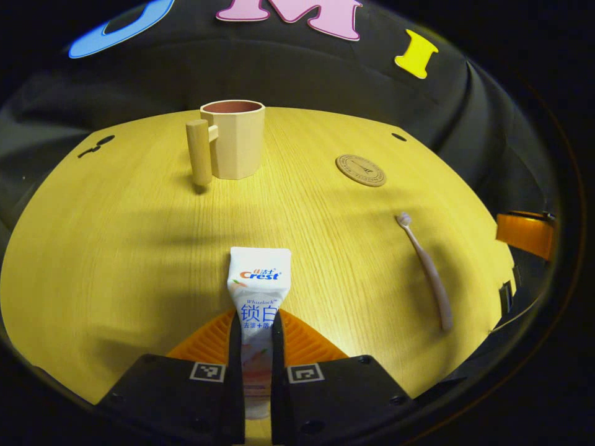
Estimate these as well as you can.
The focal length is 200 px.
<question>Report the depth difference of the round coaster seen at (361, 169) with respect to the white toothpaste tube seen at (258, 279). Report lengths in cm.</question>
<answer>About 17.6 cm</answer>
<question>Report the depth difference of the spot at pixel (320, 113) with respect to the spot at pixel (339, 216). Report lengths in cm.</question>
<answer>About 23.9 cm</answer>
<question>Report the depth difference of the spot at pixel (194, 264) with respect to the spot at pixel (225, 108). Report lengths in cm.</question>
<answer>About -3.9 cm</answer>
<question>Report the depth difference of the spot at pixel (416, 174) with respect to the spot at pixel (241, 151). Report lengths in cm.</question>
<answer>About 15.8 cm</answer>
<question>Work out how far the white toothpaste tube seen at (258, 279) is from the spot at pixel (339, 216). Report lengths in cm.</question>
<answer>About 13.4 cm</answer>
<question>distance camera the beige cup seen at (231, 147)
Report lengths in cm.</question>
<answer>About 19.6 cm</answer>
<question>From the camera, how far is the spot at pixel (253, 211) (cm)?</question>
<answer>About 20.6 cm</answer>
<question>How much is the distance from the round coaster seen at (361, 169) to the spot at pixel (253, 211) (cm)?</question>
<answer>About 20.6 cm</answer>
